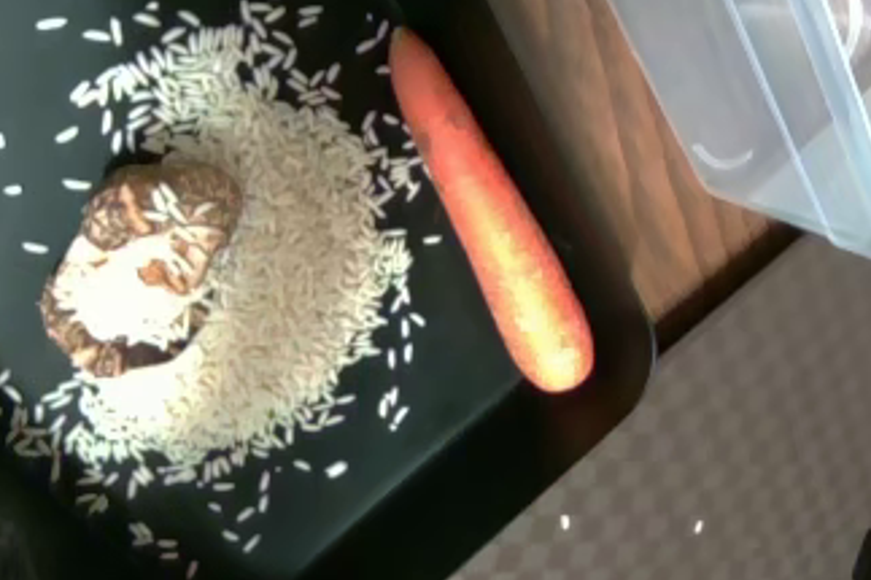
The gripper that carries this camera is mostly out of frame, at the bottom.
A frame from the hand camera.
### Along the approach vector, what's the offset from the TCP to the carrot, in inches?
About 7.3 inches.

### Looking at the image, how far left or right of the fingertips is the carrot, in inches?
Right by 0.9 inches.

